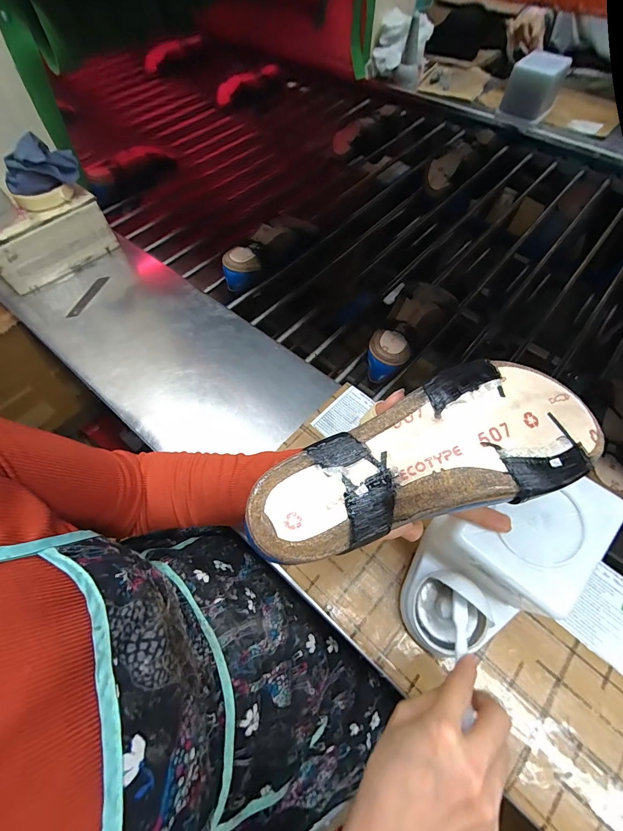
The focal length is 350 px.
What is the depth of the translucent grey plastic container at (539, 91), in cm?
86.3
